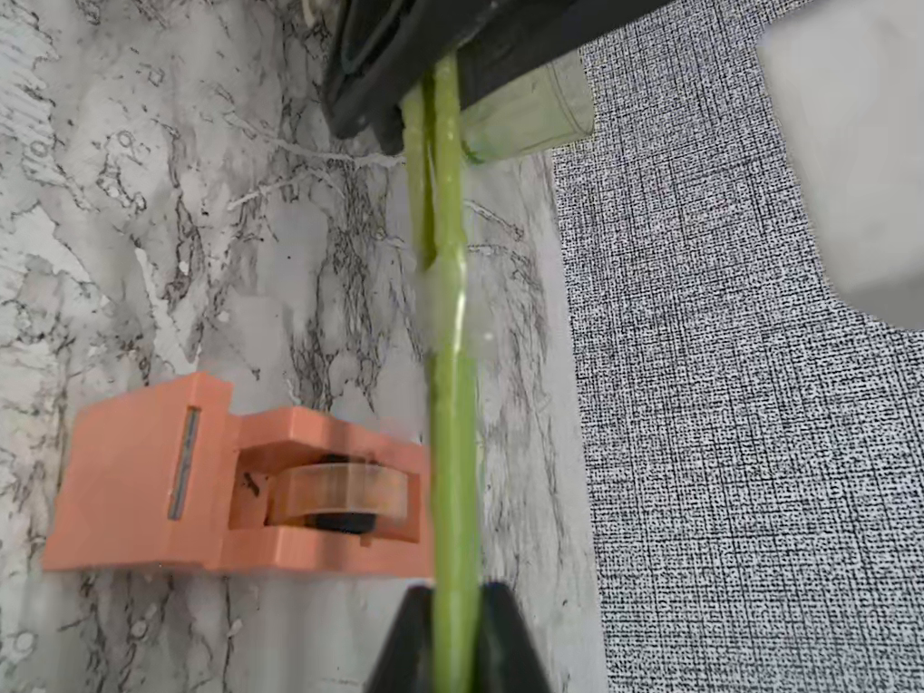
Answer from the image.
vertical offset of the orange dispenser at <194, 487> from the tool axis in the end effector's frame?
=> 26 millimetres down
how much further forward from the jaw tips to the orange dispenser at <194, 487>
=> 54 millimetres
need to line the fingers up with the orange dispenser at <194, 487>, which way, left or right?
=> left
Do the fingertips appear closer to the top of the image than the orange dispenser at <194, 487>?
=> no
